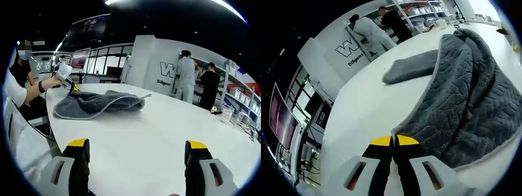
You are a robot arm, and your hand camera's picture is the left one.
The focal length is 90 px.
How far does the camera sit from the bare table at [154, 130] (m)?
It's 0.266 metres away.

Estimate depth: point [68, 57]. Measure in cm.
I'd estimate 427.9 centimetres.

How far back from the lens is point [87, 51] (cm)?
Its depth is about 63.4 centimetres.

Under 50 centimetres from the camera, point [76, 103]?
yes

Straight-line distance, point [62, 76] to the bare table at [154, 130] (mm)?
Roughly 462 millimetres.

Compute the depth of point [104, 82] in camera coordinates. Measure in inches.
Looks like 94.4 inches.

